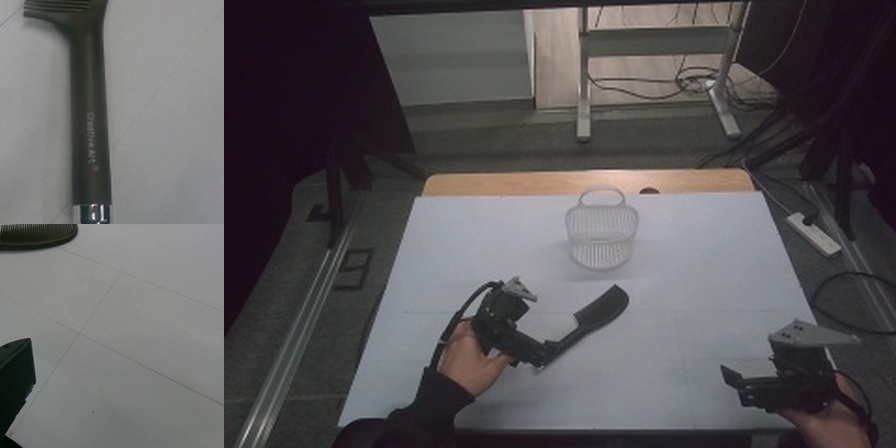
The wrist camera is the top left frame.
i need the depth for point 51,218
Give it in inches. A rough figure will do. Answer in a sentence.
The estimated depth of point 51,218 from the camera is 6 in.
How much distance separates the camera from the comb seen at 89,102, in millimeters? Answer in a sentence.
The comb seen at 89,102 lies at roughly 163 mm from the camera.
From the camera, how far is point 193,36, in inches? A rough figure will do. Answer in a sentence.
Looking through the camera, point 193,36 is about 9 in away.
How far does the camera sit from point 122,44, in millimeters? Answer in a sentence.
The depth of point 122,44 is 201 mm.
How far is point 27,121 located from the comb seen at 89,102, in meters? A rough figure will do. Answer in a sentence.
The distance from point 27,121 to the comb seen at 89,102 is 0.04 m.
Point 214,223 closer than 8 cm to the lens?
no
